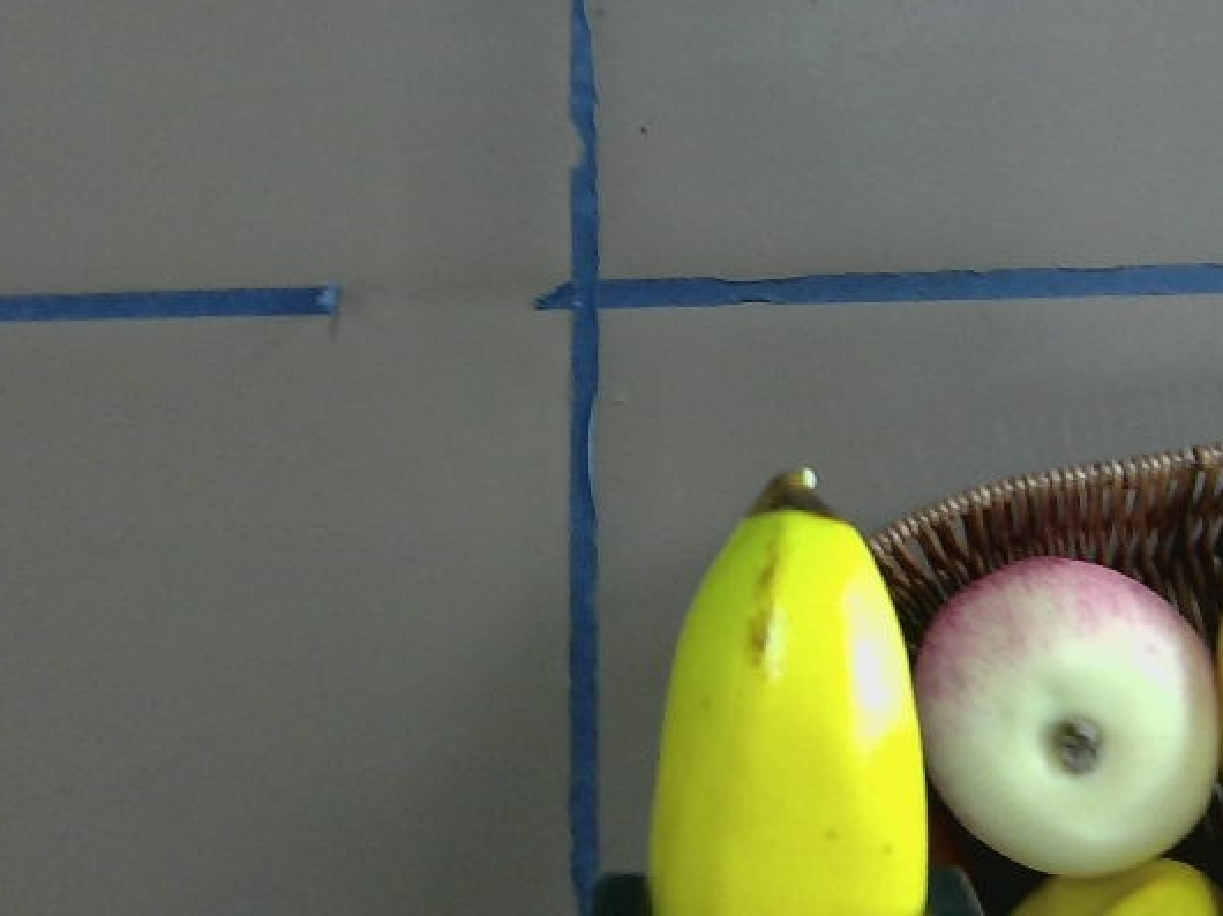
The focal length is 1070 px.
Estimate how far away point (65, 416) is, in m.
0.39
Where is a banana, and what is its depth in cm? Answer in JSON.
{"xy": [788, 799], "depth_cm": 13.1}
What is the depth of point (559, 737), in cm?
35.8
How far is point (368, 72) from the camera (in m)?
0.39
